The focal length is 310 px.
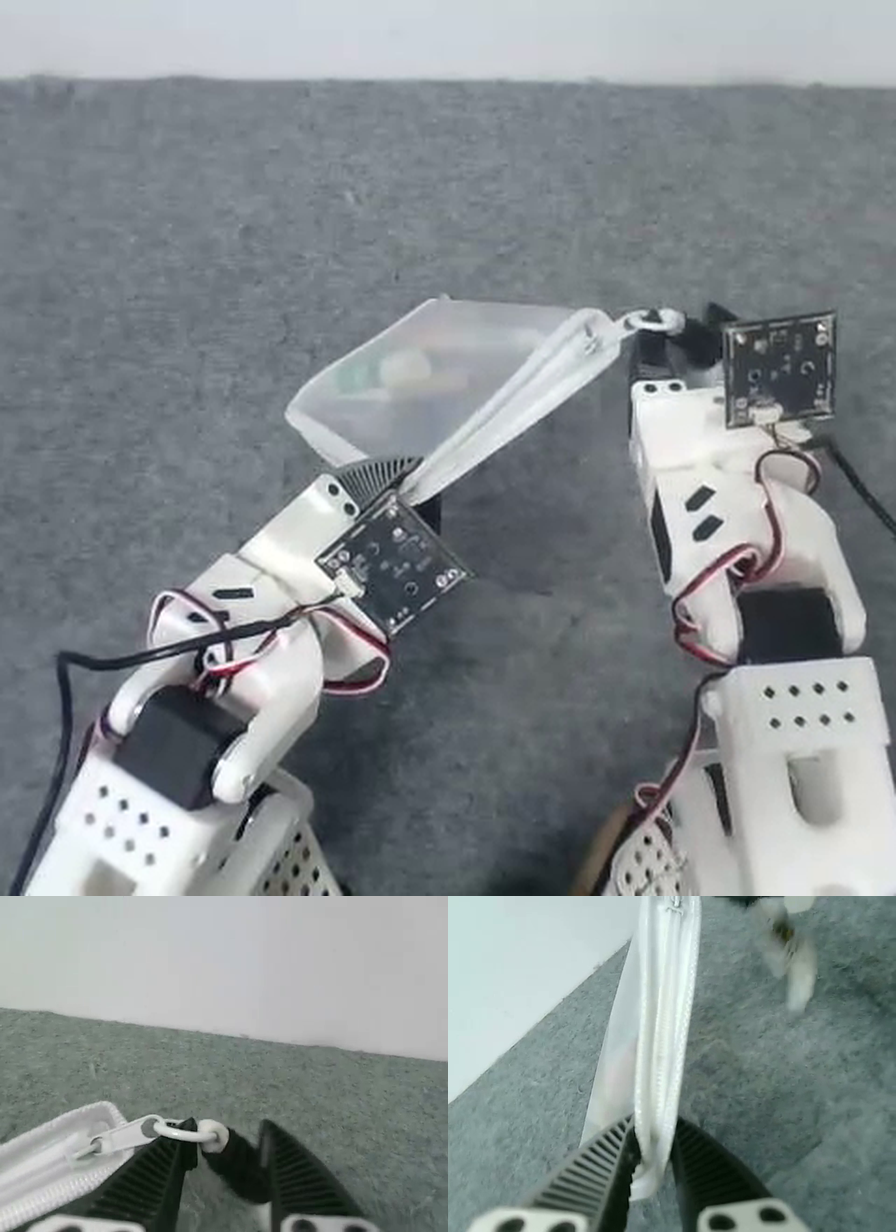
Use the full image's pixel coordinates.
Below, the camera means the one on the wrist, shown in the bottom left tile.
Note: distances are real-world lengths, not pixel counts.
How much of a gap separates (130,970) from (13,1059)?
0.571ft

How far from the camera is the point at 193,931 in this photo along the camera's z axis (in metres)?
0.35

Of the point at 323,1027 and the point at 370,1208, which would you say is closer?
the point at 370,1208

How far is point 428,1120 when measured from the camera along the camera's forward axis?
0.31 meters

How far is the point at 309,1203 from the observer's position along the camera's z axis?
0.08 m

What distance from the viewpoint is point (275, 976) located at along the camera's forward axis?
0.37 metres

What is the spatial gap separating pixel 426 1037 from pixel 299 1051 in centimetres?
15.6

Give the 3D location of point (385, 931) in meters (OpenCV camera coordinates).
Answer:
(0.156, -0.133, 0.317)

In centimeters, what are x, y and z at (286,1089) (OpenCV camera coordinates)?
(6.1, 2.6, 33.8)

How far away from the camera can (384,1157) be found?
281 millimetres

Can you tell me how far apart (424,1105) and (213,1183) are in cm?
22.9

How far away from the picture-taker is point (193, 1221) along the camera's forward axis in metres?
0.24

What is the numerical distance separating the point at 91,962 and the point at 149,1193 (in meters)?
0.39

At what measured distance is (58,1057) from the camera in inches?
14.87

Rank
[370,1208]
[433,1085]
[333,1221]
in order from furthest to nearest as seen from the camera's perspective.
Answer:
[433,1085]
[370,1208]
[333,1221]

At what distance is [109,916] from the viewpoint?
35.8 centimetres

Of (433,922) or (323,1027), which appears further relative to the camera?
(323,1027)

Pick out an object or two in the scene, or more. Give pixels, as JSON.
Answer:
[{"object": "slider", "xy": [95, 1144]}]
